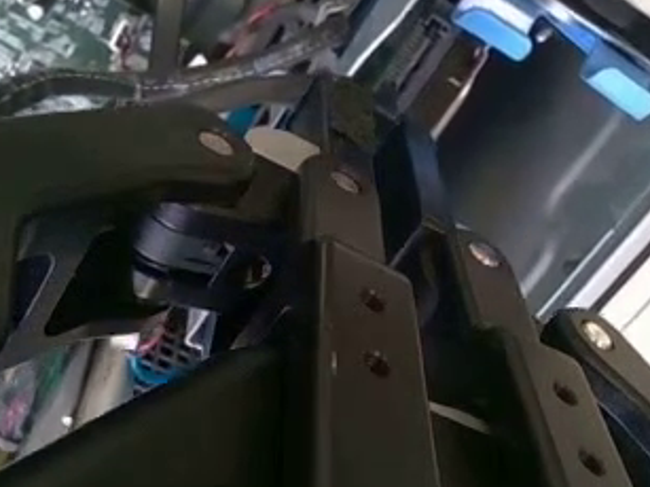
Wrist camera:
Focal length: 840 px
The spot at pixel <572, 125> and the spot at pixel <149, 15>: which of them is farther from the lens?
=> the spot at pixel <149, 15>
Distance from camera to the spot at pixel <456, 477>: does it exceed 1 in? Answer yes or no.
=> yes
Report the depth value at the spot at pixel <492, 206>. A rough figure will do.
=> about 10 in
what is distance between the spot at pixel <272, 253> and the spot at pixel <492, 206>
A rough figure will do.
=> about 6 in
Please tell me the depth of the spot at pixel <272, 253> as seen from the camera. A rough figure will do.
=> about 4 in
Depth of the spot at pixel <576, 339> from the viewer? A rough figure will do.
=> about 5 in
Tell me how far into the scene the spot at pixel <73, 157> sits, measured from the camera. A rough figure will do.
=> about 4 in
If you measured straight from the spot at pixel <456, 477> to the spot at pixel <572, 125> with a ruler, what would you get? A rough figure will do.
=> about 6 in
